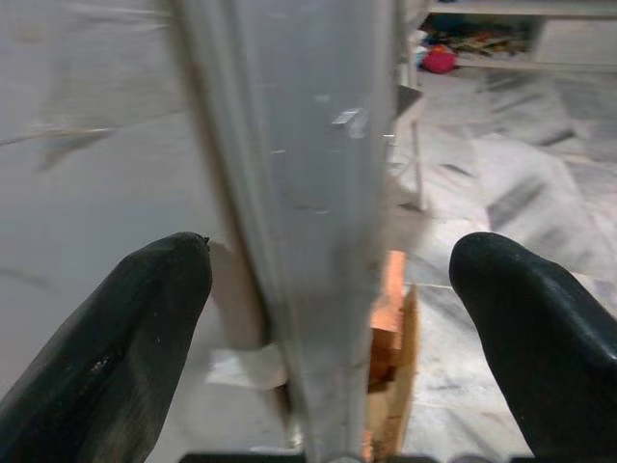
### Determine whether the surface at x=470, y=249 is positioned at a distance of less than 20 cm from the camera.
Yes

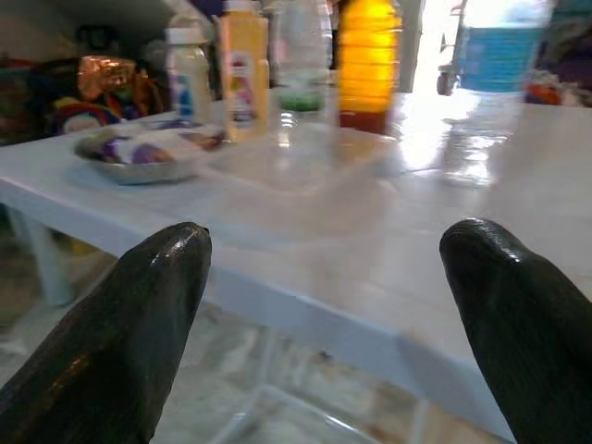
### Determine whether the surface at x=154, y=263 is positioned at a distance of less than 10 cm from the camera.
Yes

